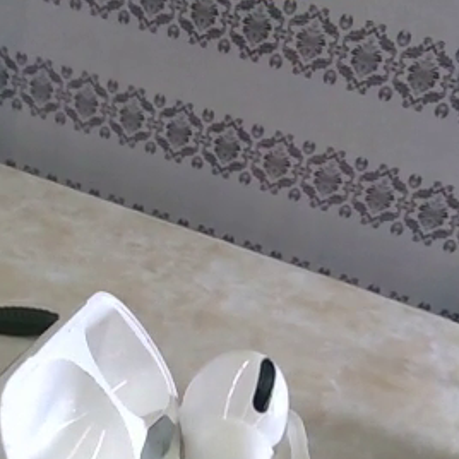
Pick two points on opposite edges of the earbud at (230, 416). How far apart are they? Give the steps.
True size ≈ 1.5 cm
Edges: (180, 416), (286, 416)
Size in the image = 286 − 180 = 106 px
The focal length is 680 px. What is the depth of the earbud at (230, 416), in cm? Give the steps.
Distance from the camera = focal length × true size ÷ size in the image = 680 × 1.5 ÷ 106 = 9.6 cm
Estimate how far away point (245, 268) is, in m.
0.667
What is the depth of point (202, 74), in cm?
73.9
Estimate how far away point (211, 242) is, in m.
0.700
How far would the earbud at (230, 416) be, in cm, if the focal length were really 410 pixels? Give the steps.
Distance from the camera = focal length × true size ÷ size in the image = 410 × 1.5 ÷ 106 = 5.8 cm
